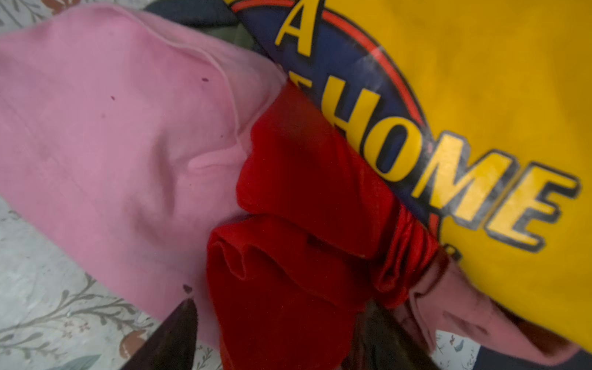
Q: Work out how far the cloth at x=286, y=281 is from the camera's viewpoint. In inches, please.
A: 4.8
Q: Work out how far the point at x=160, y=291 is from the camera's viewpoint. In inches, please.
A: 4.8
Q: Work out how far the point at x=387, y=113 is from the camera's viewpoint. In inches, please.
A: 3.4
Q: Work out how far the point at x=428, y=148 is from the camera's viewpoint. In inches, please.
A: 3.3
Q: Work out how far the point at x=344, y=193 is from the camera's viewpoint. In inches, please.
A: 4.7
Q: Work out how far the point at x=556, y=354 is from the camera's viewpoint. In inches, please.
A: 4.4
